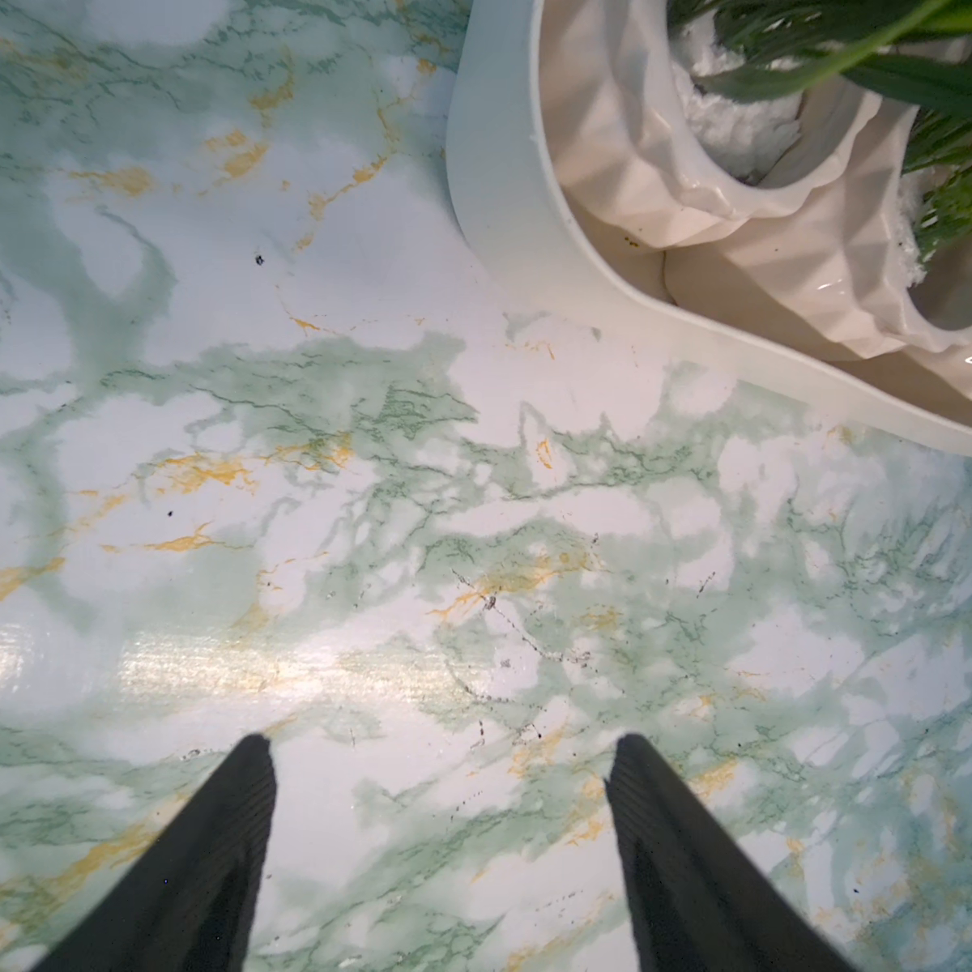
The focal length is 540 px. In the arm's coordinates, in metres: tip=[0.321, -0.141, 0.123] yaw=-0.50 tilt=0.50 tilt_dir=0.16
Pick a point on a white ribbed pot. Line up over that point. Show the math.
White ribbed pot: pixel (636, 170)
Going straight down, the gripper lands at: (309, 557)
Error right in the image: about 0.073 m
Error up in the image: about 0.110 m
Image right, in the arm's axes = (cos(yaw), sin(yaw)) = (cos(-0.50), sin(-0.50)) = (0.878, -0.479)
Image up, in the arm's axes = (-sin(yaw), cos(yaw)) = (0.479, 0.878)
Move = error right * image right + error up * image up = 0.073 * (0.878, -0.479) + 0.110 * (0.479, 0.878) = (0.117, 0.062) m
Goal = tip + move = (0.321, -0.141) + (0.117, 0.062) = (0.438, -0.079) m
Length of the move = sqrt(0.117^2 + 0.062^2) = 0.132 m
Lined up to begin with (within 0.02 m)? 0.132 >= 0.02, so no
